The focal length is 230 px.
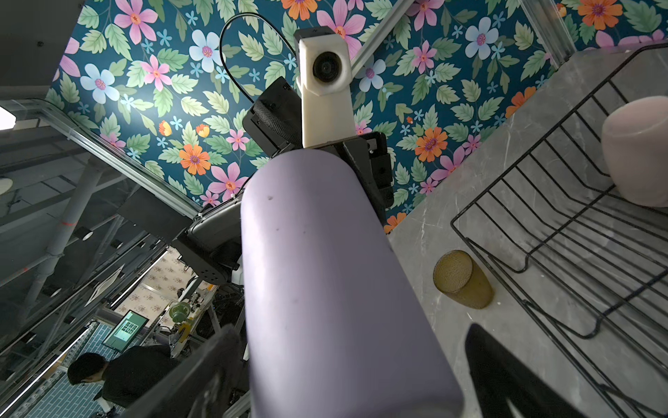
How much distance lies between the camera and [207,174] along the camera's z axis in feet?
2.449

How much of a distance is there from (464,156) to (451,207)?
0.724 ft

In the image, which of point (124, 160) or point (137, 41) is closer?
point (137, 41)

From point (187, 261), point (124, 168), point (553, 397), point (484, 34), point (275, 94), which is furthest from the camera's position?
point (124, 168)

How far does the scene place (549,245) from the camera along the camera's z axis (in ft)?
1.179

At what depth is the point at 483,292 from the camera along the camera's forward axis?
1.219ft

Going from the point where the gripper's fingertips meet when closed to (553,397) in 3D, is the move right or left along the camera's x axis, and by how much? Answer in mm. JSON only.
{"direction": "right", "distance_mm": 53}

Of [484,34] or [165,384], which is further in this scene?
[484,34]

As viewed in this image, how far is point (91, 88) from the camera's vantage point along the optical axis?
2.131ft

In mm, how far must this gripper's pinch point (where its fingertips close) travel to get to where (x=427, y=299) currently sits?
448

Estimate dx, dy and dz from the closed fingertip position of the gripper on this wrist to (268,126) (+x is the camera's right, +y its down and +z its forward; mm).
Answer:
(-81, -127, 152)

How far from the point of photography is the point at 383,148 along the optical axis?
22.4 centimetres

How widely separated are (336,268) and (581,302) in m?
0.390

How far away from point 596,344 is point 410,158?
541 mm

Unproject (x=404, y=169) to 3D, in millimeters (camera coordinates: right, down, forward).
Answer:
(187, -99, 738)

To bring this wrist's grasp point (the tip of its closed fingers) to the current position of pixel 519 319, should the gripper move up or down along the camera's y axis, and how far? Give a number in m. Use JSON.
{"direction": "down", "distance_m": 0.109}

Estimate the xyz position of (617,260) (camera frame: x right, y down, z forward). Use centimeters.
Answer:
(34.5, 6.8, 29.6)

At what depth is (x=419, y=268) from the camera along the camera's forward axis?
0.560m

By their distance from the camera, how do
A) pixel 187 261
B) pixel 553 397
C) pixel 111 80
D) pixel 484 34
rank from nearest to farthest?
1. pixel 553 397
2. pixel 187 261
3. pixel 484 34
4. pixel 111 80

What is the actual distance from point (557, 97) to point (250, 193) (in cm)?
71.7

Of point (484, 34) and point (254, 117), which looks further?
point (484, 34)

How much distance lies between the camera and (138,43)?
60.9 cm

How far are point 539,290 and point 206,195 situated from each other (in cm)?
87.5

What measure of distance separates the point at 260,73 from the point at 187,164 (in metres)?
0.358

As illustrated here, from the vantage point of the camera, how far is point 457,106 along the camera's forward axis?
2.182 feet

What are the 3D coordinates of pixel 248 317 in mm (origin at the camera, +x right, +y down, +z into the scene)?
(-35, 39, 86)

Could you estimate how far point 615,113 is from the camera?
27.5 centimetres
